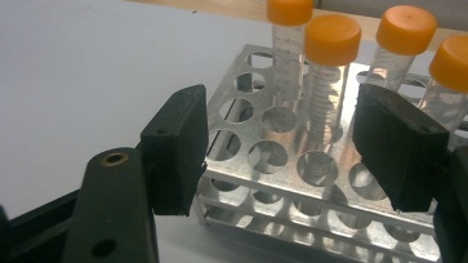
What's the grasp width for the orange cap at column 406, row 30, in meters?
0.02 meters
